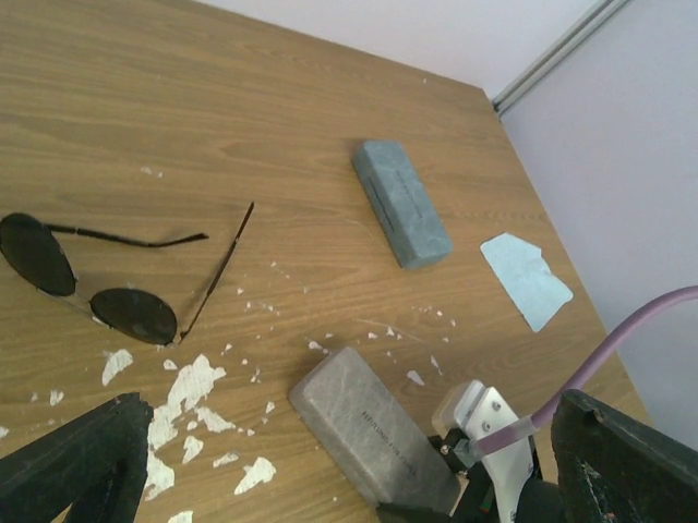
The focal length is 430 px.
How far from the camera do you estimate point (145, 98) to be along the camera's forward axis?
1.359ft

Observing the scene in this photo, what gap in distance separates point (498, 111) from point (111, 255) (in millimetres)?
802

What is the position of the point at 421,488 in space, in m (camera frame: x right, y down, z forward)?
(0.060, 0.180, 0.343)

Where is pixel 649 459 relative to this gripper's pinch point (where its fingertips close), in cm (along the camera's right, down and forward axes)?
(4.5, -0.5, -3.1)

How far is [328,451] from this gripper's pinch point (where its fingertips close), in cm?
28.0

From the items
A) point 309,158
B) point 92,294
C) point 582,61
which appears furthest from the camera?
point 582,61

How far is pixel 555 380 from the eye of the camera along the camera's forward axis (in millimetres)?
552

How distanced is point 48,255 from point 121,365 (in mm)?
89

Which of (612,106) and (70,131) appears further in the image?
(612,106)

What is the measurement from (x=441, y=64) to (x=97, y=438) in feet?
2.601

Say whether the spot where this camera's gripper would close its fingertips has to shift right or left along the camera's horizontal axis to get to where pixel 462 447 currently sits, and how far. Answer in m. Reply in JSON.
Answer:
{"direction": "right", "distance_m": 0.070}

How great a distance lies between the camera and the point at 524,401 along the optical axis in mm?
504

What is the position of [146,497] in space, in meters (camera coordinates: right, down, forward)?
(-0.132, 0.152, 0.278)

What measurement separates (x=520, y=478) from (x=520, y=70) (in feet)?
2.529

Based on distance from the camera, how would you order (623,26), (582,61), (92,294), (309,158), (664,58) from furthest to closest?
(582,61)
(623,26)
(664,58)
(309,158)
(92,294)

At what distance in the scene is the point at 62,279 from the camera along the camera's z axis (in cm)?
28.5

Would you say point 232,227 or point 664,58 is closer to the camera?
point 232,227

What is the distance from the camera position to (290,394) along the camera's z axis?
351mm

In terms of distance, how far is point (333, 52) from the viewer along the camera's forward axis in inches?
24.28

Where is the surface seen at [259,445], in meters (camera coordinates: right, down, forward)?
(-0.068, 0.138, 0.328)

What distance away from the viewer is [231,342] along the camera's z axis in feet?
1.159

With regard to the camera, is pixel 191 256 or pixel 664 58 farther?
pixel 664 58

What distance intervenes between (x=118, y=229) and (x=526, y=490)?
14.19 inches

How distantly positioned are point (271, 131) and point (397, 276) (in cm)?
21.8

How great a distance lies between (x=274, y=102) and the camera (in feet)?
1.662

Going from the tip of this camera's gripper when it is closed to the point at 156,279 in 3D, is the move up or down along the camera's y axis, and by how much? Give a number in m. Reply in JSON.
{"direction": "up", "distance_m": 0.023}

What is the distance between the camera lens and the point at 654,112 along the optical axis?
66.4 centimetres
